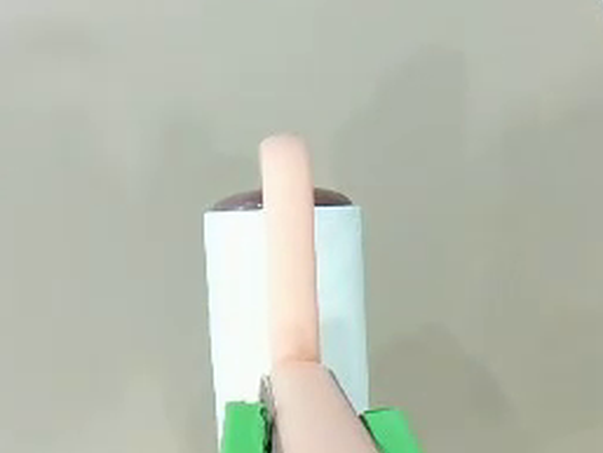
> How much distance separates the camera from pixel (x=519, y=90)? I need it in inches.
12.2 in
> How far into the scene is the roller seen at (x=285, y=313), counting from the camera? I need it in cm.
17.7 cm
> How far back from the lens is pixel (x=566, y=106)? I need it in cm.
30.6 cm
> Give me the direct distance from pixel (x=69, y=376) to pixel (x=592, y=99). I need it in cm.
23.9 cm
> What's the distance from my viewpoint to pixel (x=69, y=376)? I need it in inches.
13.7 in
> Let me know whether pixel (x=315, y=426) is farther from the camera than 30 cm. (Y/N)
N
